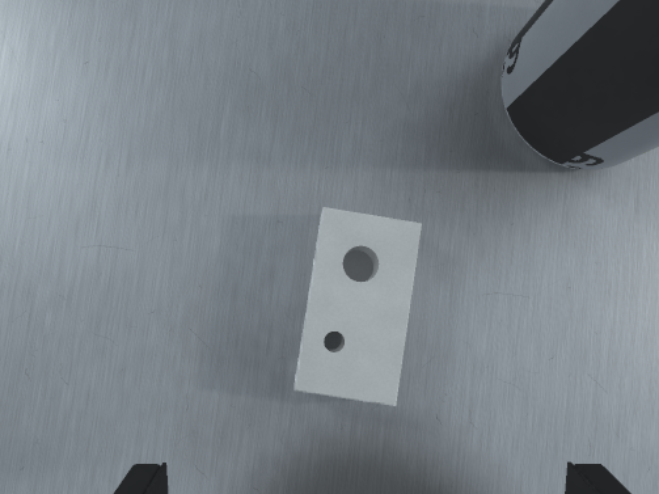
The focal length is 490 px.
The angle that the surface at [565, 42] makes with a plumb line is 0 deg.
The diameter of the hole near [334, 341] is 0.7 cm.
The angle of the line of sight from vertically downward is 8 deg.
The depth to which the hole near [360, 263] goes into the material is 1.2 cm.
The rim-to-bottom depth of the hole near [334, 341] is 1.2 cm.
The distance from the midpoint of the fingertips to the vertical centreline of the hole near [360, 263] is 5.9 cm.
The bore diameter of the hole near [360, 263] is 1.3 cm.
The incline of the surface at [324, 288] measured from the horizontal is 0 deg.
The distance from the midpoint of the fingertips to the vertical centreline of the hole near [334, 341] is 3.2 cm.
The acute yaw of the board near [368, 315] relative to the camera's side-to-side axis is 81 deg.
